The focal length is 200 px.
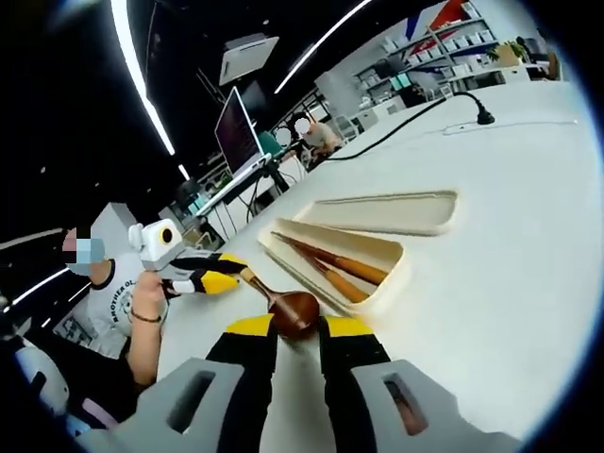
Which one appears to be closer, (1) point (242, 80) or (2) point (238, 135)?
(2) point (238, 135)

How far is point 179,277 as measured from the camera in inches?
9.52

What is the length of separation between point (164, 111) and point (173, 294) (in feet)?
12.061

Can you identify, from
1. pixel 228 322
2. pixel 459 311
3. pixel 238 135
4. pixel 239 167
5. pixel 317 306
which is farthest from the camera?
pixel 239 167

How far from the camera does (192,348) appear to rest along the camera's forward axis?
7.12 inches

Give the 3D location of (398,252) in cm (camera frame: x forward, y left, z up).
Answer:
(11.2, -6.2, -1.6)

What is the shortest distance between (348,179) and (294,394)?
0.336 meters

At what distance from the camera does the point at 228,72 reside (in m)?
2.292

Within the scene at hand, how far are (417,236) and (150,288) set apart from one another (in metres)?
0.386

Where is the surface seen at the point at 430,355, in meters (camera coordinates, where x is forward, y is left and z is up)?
(0.064, -0.063, -0.062)

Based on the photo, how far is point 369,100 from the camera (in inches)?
133.09

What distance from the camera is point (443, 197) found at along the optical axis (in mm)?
146

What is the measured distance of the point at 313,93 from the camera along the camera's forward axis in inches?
194.24

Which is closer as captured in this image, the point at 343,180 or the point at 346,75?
the point at 343,180

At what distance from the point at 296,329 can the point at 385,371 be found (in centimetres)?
7.8

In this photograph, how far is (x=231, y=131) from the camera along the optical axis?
61.3cm

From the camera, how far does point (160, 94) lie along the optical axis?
1.965 meters

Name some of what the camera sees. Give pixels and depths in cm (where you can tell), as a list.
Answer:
- spoon [283, 304]
- lid [392, 211]: 18.6 cm
